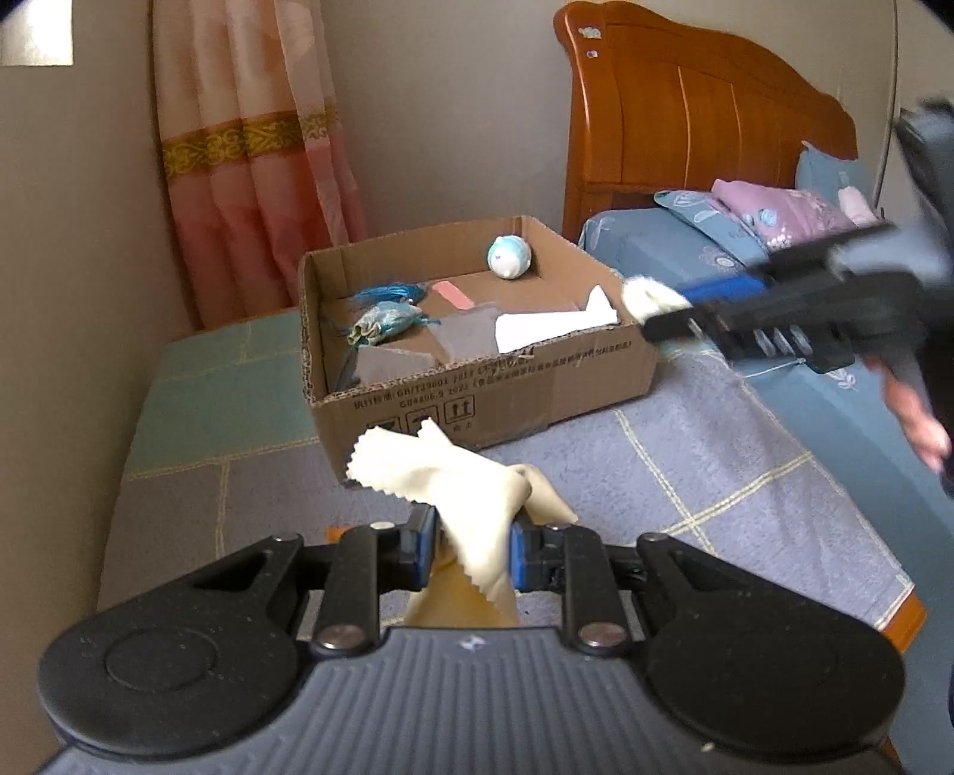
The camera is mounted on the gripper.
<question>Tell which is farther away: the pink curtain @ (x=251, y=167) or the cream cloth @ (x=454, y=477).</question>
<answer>The pink curtain.</answer>
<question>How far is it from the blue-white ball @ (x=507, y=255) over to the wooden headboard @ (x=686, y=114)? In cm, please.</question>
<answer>~103.6 cm.</answer>
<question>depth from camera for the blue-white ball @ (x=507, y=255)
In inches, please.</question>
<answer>~17.6 in.</answer>
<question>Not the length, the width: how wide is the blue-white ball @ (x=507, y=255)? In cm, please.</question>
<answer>~4.8 cm.</answer>
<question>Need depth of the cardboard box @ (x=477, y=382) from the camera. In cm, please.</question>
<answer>~26.7 cm.</answer>
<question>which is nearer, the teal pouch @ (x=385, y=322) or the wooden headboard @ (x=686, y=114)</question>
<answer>The teal pouch.</answer>
